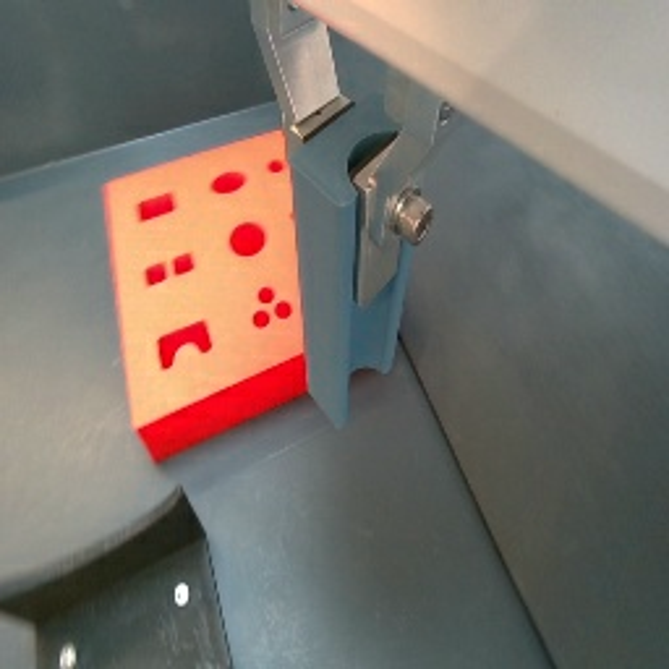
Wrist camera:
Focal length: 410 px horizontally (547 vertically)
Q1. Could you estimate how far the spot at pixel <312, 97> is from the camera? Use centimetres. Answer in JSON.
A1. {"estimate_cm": 13.1}

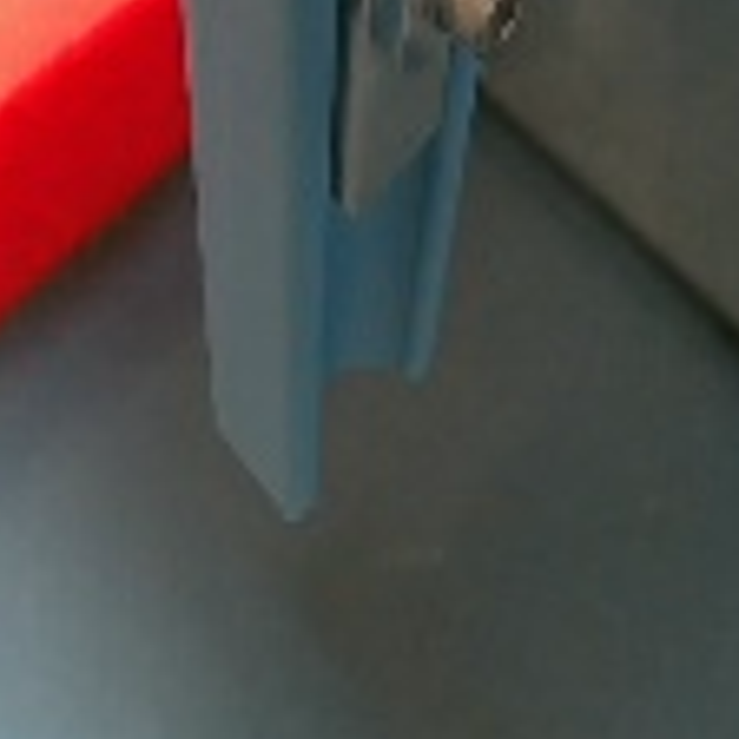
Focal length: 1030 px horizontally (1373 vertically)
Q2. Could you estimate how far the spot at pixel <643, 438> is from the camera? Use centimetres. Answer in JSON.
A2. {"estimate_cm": 25.9}

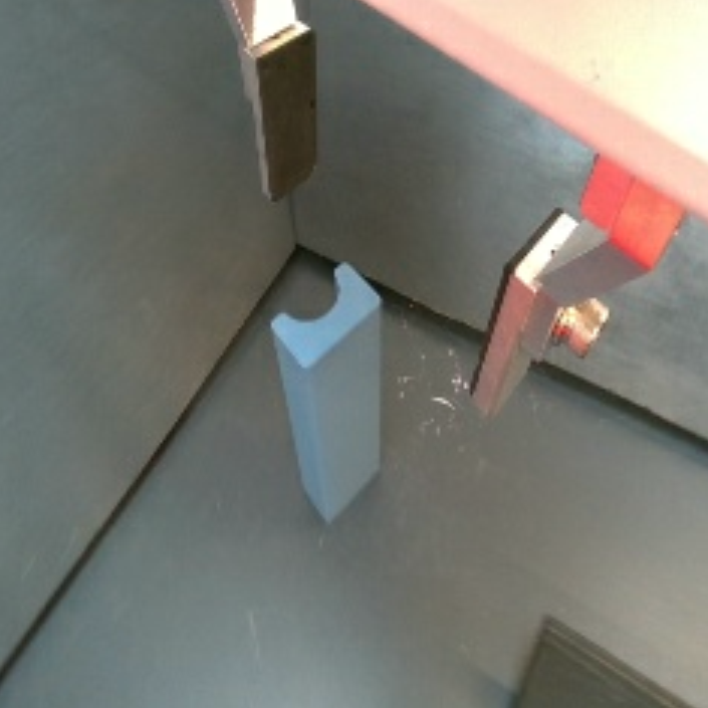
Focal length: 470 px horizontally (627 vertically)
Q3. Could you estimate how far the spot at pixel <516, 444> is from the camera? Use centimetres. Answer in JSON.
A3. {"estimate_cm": 26.5}

